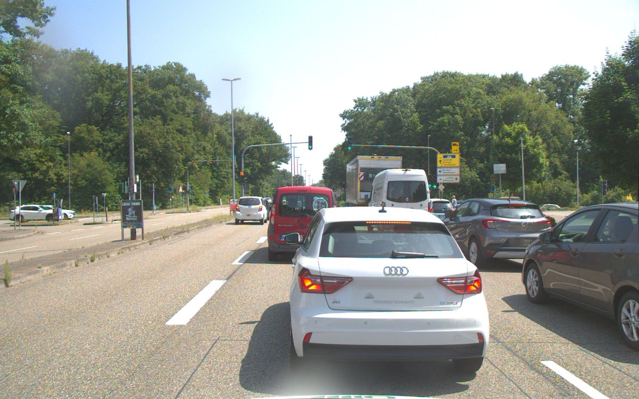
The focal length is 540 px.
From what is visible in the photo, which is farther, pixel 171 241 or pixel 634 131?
pixel 634 131

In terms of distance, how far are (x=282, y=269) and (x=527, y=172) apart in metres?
40.5

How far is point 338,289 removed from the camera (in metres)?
4.32

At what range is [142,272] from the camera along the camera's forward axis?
10825 millimetres

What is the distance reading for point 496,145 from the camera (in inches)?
1913

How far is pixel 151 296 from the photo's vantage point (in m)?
8.26

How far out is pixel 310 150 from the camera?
4731 cm

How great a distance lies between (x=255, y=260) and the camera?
13.0 m

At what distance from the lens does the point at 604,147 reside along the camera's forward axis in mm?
25730

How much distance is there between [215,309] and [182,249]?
8608 millimetres

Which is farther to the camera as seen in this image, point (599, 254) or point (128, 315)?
point (128, 315)

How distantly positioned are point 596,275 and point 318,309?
12.6 feet

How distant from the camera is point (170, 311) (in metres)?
7.17

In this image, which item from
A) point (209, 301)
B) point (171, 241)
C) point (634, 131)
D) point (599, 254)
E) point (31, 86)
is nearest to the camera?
point (599, 254)

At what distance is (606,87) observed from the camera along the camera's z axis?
24.1 meters

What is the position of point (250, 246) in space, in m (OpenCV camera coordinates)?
(-2.31, 1.50, 16.75)

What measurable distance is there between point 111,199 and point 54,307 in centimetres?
7356

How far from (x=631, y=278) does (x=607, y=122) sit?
20.2 m

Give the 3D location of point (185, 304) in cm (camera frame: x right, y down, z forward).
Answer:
(-199, 147, 765)

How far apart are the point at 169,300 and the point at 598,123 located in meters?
21.7

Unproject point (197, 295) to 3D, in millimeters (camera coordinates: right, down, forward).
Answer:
(-1949, 1458, 8261)

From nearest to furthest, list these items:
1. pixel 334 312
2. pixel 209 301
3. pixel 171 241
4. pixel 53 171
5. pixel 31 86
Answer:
pixel 334 312
pixel 209 301
pixel 171 241
pixel 31 86
pixel 53 171

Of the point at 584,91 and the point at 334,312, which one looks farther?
the point at 584,91
